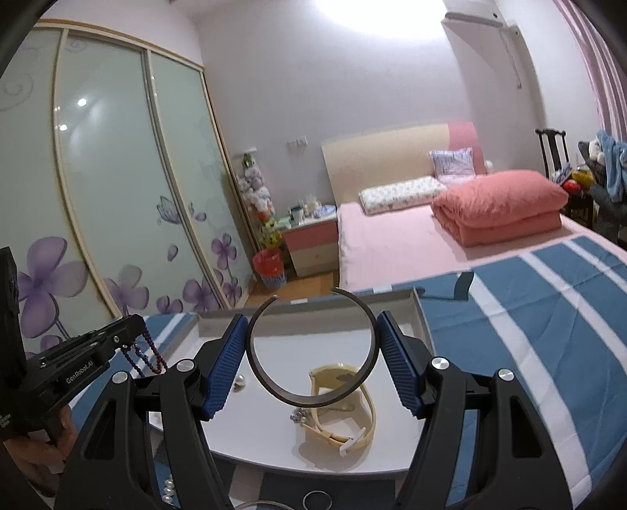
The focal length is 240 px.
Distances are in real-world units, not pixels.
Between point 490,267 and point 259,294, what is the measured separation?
1.897 meters

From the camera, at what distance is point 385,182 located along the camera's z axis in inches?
76.70

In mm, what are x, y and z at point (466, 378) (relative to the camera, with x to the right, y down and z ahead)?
(55, 44, 66)

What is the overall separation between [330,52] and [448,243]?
75.10 inches

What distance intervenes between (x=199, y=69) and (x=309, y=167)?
153.0 cm

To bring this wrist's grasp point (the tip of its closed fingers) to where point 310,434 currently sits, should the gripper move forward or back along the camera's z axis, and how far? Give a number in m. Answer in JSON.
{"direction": "forward", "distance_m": 0.035}

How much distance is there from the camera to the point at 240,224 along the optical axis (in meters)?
2.166

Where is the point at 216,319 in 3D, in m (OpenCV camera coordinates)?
(-0.151, 0.101, 0.345)

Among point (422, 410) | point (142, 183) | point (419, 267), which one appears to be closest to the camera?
point (422, 410)

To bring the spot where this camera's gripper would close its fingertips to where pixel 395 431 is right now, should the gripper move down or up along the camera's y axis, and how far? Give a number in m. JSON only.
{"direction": "down", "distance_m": 0.104}

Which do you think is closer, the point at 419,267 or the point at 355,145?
the point at 419,267

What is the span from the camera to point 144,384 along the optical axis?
0.064 meters

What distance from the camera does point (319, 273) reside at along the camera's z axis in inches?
80.60

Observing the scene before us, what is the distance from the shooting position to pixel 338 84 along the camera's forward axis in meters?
1.731

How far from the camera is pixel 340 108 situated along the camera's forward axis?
1.814m

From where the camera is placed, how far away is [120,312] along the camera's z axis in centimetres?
77.2

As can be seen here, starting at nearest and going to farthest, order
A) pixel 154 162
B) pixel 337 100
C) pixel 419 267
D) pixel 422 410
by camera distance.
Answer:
pixel 422 410 → pixel 419 267 → pixel 154 162 → pixel 337 100

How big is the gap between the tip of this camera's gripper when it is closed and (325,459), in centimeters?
12.4

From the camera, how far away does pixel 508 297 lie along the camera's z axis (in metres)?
0.229

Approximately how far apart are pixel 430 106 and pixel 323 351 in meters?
2.279

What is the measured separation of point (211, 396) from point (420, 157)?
2.183 metres

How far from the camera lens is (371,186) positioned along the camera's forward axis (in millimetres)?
1981

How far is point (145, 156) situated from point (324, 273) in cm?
161.6

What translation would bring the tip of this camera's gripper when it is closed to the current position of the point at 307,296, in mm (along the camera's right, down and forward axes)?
(-50, 274, 1661)

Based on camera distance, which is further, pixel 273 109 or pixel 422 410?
pixel 273 109

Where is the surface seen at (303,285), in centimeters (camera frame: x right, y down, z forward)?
(-7.9, 24.9, 195.6)

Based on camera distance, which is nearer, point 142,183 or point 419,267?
point 419,267
